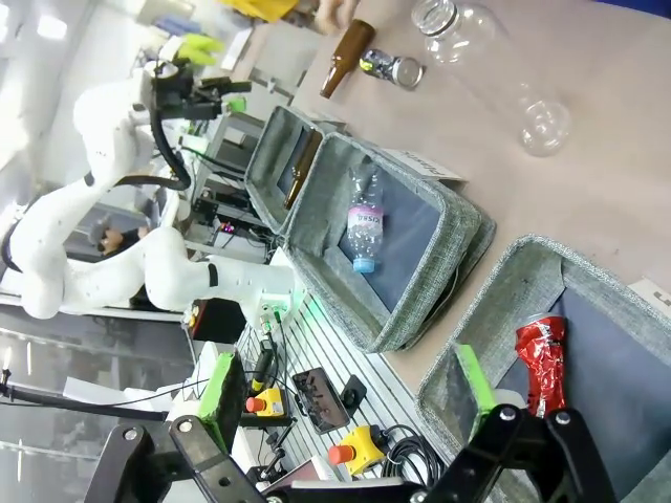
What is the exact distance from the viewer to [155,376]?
12.536 ft

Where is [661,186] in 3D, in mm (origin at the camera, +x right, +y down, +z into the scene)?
(325, -73, 276)

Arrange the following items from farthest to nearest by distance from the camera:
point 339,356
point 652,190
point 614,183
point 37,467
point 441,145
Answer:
point 37,467 → point 339,356 → point 441,145 → point 614,183 → point 652,190

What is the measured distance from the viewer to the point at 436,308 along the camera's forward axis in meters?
0.465

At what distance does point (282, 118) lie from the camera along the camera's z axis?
876 millimetres

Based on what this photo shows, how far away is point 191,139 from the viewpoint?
2158 mm

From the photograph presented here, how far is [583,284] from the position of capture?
32.5 cm

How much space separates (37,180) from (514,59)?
5.571 m

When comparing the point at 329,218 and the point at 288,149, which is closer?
the point at 329,218

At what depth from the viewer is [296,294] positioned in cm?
102.3

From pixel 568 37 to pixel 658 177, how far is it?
0.759 feet

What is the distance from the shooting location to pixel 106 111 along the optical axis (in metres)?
0.553

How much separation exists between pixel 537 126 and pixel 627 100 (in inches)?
4.73

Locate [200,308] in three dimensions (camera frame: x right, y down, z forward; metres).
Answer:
(-0.853, 0.312, 2.285)

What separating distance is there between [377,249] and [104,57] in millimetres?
4973

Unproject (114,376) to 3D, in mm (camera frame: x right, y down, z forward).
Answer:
(-2400, 1275, 3513)

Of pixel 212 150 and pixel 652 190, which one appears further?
pixel 212 150

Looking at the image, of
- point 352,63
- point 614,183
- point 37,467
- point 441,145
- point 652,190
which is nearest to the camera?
point 652,190

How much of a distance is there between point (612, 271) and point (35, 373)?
433.0 centimetres

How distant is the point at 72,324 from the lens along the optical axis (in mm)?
3457

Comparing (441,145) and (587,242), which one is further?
(441,145)

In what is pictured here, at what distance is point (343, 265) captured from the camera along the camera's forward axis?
650 mm

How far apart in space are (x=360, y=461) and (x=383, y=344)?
0.338 metres
